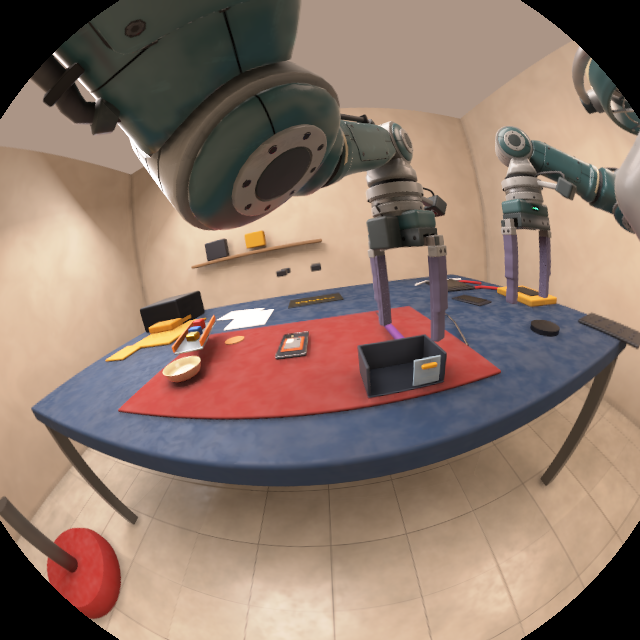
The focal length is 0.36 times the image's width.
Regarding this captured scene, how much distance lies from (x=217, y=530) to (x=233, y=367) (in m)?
0.859

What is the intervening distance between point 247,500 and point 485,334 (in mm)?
1188

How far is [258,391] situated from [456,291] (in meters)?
0.999

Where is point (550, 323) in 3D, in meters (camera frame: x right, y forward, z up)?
(0.664, 0.414, -0.010)

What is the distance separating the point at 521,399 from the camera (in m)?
0.252

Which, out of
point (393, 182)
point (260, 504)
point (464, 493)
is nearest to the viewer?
point (393, 182)

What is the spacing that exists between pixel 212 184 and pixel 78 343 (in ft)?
7.566

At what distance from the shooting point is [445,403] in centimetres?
30.8

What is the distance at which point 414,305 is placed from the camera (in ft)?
2.781

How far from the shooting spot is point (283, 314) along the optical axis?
101.4 centimetres

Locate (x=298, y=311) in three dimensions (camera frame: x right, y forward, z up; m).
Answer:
(-0.097, 1.025, 0.038)

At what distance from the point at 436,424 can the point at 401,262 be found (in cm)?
203.8

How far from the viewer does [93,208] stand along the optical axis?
1.240m

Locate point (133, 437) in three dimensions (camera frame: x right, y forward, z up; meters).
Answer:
(-0.356, 0.289, -0.224)

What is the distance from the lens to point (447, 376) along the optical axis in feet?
1.187

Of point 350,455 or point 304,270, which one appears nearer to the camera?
point 350,455

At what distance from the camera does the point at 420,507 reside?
66.4cm

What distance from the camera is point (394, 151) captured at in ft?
0.609

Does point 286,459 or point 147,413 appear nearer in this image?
point 286,459

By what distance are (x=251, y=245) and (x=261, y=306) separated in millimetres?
921

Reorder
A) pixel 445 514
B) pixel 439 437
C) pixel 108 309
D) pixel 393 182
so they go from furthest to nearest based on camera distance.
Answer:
pixel 108 309 → pixel 445 514 → pixel 439 437 → pixel 393 182

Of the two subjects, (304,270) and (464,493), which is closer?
(464,493)

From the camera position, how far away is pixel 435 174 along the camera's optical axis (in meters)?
1.796
